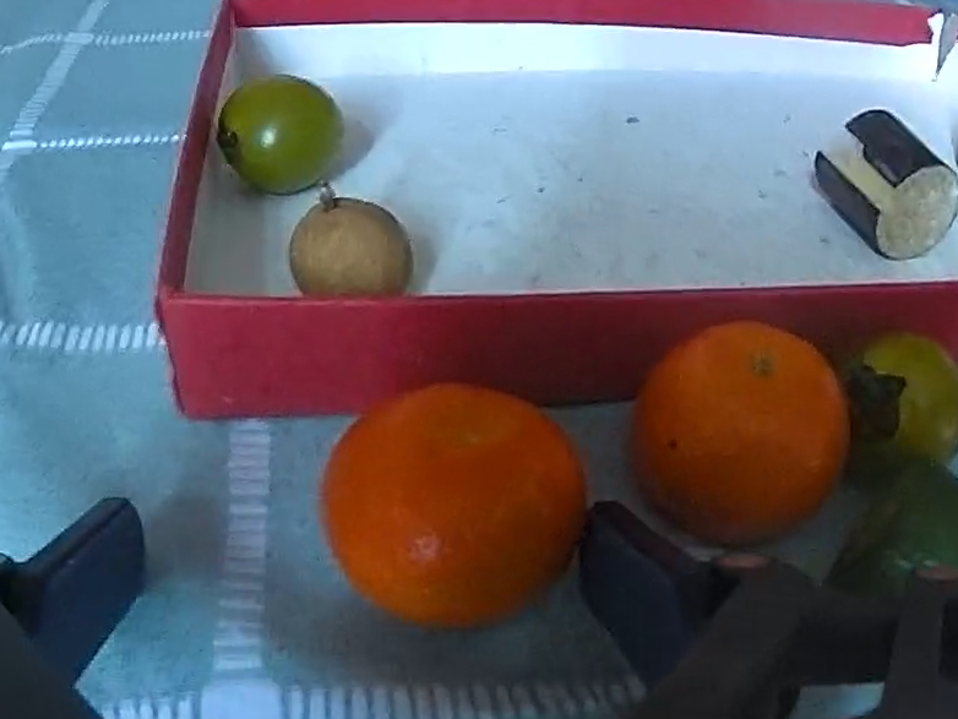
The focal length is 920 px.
Operator: If the brown longan near x=353, y=250 were knocked directly away from the yellow-green fruit near x=916, y=395, would it slide toward the right or left edge of the picture?
Robot: left
Operator: The arm sets a ruler down so it separates the green round fruit near x=282, y=134 from the yellow-green fruit near x=916, y=395. Which side of the ruler is the yellow-green fruit near x=916, y=395 on in the image, right or left?
Robot: right
Operator: To put the green round fruit near x=282, y=134 dead centre, is aiming the camera a bit more to the right the correct fix?
Robot: no
Operator: If both were identical tools, which would look larger to this wrist camera, the green round fruit near x=282, y=134 or the yellow-green fruit near x=916, y=395?
Robot: the yellow-green fruit
Operator: Suppose a radar at the camera lens pinged once. Would the echo off the green round fruit near x=282, y=134 arrive after the echo off the yellow-green fruit near x=916, y=395?
Robot: yes
